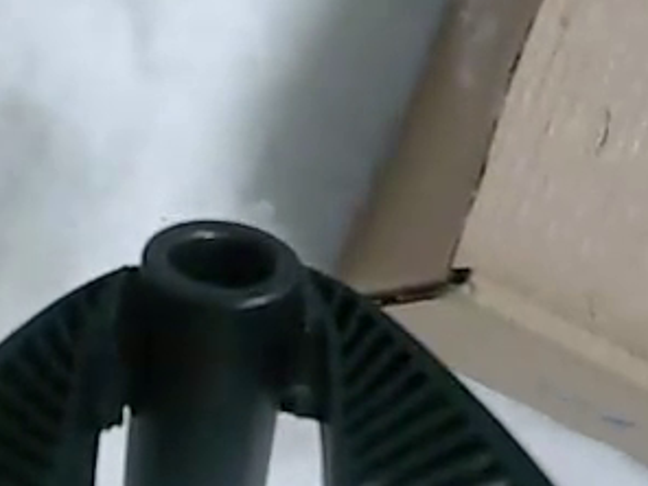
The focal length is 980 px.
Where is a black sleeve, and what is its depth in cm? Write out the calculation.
Location: (198, 423)
Endpoints: (131, 375), (288, 384)
Span in pixels = sqrt((288 - 131)**2 + (384 - 375)**2) = 157 px
Real span ~ 2.0 cm
Distance from the camera = focal length * real span / span in pixels = 980 * 2.0 / 157 = 12.5 cm
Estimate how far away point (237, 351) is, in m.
0.117
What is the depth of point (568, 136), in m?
0.197
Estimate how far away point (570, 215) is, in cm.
19.3
